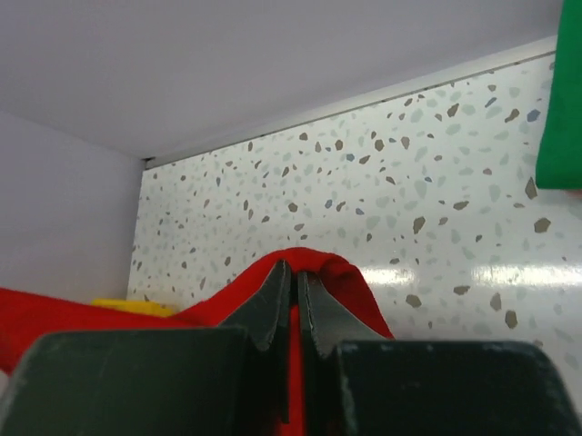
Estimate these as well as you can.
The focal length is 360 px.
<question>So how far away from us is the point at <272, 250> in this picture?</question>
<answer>Depth: 627 millimeters.</answer>
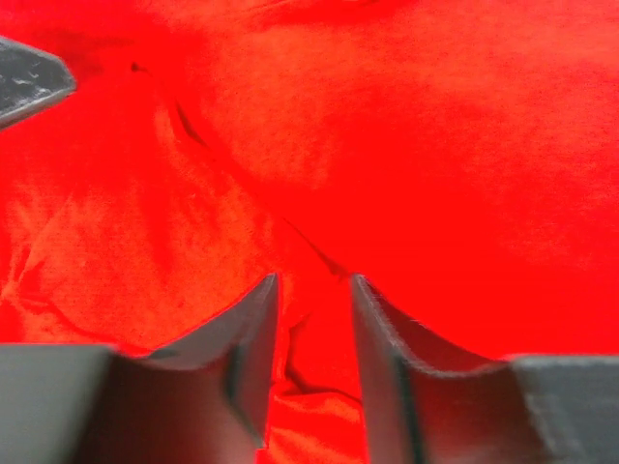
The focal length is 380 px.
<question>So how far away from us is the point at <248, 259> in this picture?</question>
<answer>Depth: 203 millimeters.</answer>
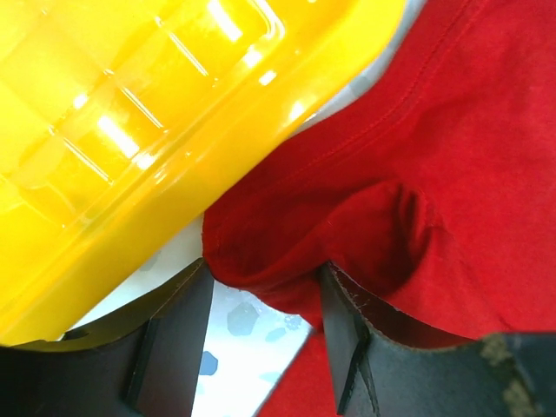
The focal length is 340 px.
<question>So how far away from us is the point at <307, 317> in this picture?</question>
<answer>Depth: 164 millimeters.</answer>
